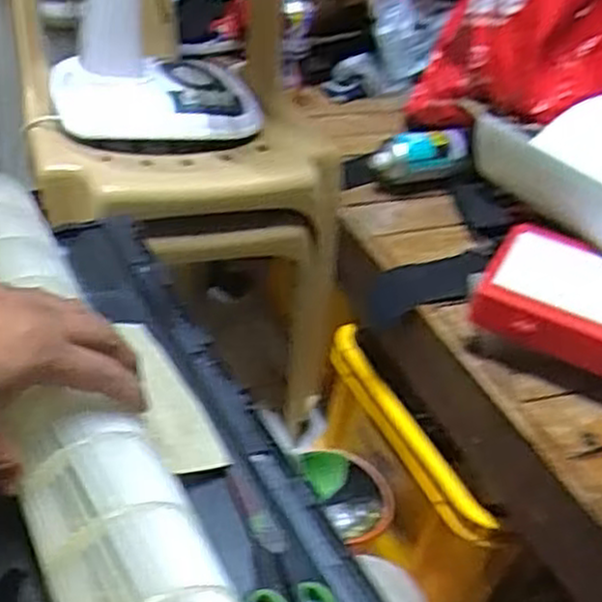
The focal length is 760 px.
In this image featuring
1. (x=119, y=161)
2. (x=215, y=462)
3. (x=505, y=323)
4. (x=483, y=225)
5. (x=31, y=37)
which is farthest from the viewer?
(x=31, y=37)

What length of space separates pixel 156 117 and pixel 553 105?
0.48 metres

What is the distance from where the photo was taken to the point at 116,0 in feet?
3.87

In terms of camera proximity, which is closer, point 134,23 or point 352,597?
point 352,597

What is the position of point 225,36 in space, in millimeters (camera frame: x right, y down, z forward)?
(-142, -480, 1417)

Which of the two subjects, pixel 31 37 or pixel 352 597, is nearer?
pixel 352 597

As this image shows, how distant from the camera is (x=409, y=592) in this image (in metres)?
0.51

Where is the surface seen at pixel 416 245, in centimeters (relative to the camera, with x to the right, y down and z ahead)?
(14.4, -6.8, 101.9)

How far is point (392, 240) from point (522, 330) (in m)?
0.27

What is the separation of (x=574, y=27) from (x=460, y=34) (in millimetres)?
193

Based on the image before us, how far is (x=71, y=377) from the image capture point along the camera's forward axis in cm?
43.7

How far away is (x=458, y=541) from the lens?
88.4 centimetres

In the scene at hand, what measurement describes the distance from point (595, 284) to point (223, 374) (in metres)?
0.41

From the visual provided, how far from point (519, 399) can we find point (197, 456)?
0.39m

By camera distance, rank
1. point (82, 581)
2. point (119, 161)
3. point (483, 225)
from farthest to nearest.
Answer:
1. point (483, 225)
2. point (119, 161)
3. point (82, 581)

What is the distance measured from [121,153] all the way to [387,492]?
0.55 meters

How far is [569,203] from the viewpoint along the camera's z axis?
983 millimetres

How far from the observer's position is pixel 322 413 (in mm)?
1217

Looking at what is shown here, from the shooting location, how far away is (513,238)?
0.88 m

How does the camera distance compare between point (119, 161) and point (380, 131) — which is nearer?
point (119, 161)

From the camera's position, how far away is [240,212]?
0.91 m

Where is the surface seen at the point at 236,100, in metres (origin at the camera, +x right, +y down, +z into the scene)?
(-0.087, -0.260, 1.011)

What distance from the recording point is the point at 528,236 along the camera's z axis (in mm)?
870
